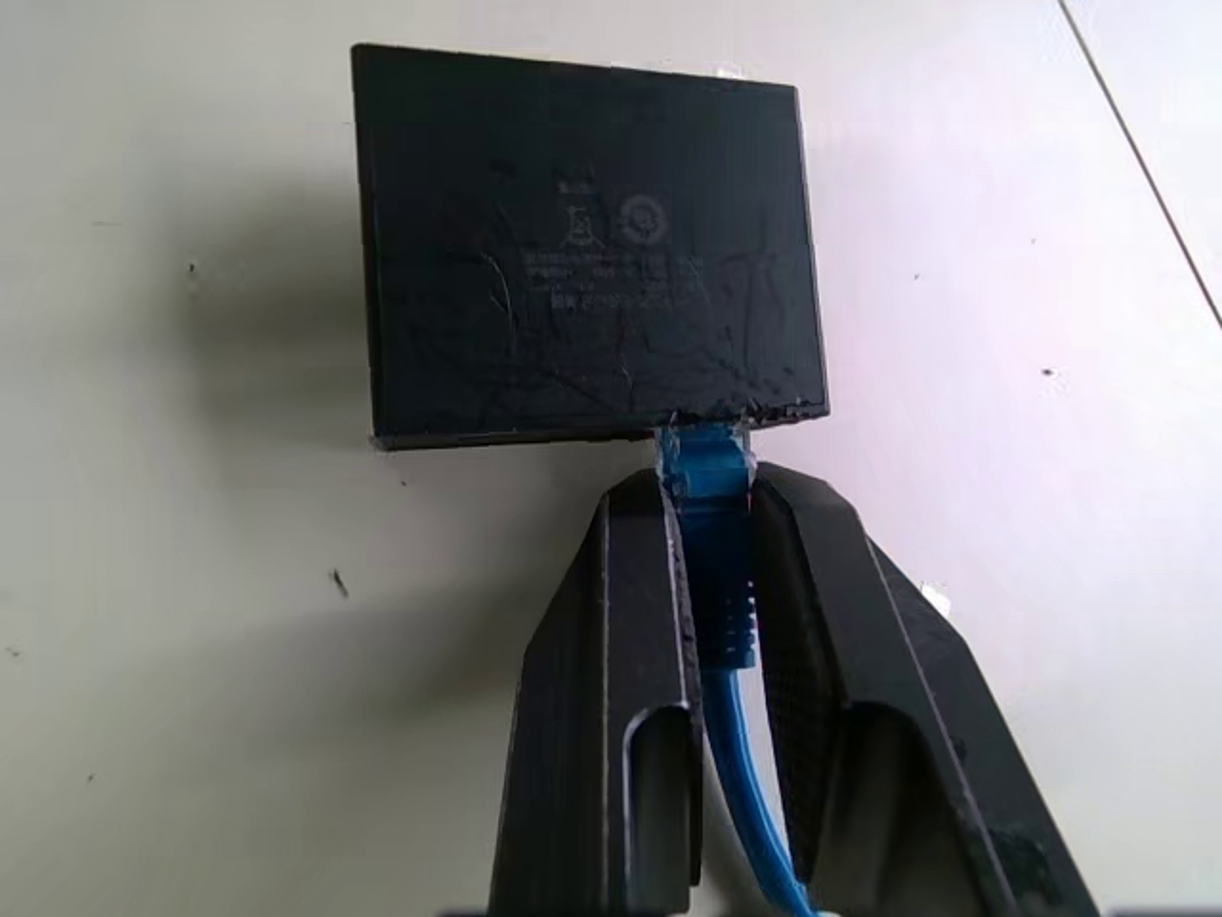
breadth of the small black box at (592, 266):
5.4 centimetres
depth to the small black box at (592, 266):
8.8 centimetres
